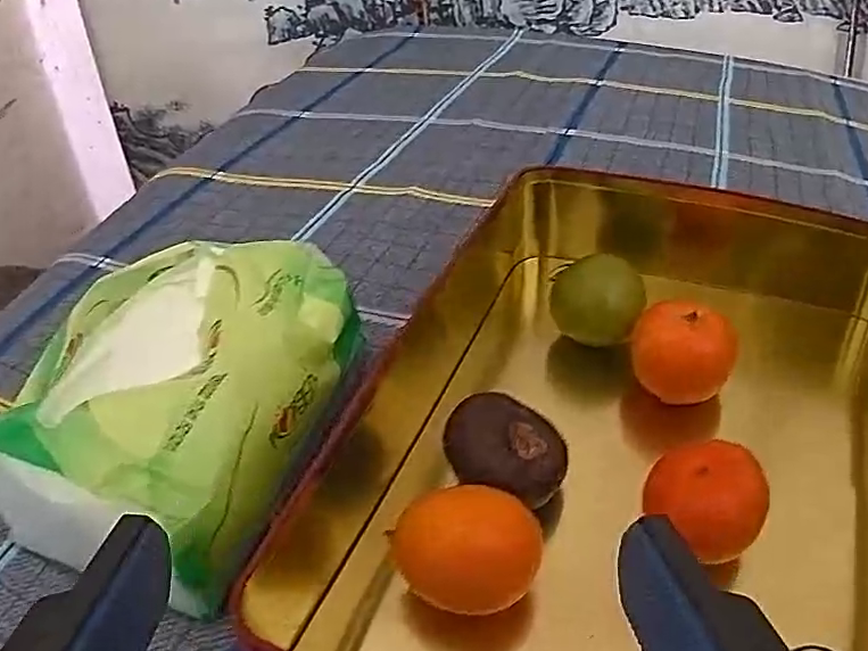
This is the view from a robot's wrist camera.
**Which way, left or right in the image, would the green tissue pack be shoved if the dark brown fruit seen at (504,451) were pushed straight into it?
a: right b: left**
b: left

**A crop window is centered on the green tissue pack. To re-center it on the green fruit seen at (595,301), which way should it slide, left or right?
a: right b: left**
a: right

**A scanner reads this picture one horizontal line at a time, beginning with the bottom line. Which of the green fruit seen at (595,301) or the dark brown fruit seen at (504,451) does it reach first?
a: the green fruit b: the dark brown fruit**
b: the dark brown fruit

